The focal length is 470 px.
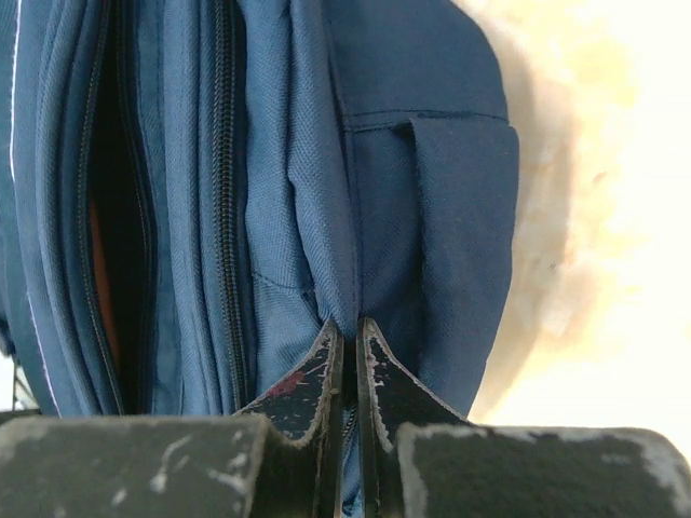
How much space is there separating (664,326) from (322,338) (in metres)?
0.129

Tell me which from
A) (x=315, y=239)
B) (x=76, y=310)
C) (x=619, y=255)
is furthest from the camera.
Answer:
(x=619, y=255)

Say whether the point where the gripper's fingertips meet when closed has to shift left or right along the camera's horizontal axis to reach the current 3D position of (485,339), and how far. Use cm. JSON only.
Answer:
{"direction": "right", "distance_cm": 4.8}

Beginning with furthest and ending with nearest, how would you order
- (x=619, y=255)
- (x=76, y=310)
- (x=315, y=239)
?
(x=619, y=255) > (x=76, y=310) > (x=315, y=239)

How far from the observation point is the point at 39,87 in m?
0.144

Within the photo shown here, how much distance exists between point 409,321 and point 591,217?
0.087 metres

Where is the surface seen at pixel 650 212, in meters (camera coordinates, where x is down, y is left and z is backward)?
(-0.017, -0.111, -0.164)

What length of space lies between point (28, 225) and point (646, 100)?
21.7cm

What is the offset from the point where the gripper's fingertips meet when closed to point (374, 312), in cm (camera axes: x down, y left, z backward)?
(-0.5, -0.6, 0.5)

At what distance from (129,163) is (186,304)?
48 mm

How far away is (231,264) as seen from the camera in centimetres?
13.7

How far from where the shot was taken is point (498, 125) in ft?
0.546

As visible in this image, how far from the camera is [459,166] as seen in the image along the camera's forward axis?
15.3 cm

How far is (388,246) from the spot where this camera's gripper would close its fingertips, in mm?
28

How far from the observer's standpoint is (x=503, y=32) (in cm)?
19.5

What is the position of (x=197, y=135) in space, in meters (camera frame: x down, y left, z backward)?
(-0.034, 0.041, -0.132)

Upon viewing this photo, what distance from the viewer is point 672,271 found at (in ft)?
0.529

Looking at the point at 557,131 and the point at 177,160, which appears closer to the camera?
the point at 177,160

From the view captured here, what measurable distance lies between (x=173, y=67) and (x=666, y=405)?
0.658 ft

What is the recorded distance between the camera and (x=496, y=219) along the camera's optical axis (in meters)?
0.165

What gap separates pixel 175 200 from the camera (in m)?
0.139

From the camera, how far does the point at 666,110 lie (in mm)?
159

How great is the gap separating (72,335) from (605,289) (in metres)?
0.190

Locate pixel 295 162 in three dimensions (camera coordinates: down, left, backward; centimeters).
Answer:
(-2.6, 1.4, -12.8)

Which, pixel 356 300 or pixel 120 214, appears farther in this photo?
pixel 120 214

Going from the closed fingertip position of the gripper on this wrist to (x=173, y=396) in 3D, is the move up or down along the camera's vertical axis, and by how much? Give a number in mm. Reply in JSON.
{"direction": "down", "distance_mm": 27}

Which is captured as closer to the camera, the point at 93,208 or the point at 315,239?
the point at 315,239
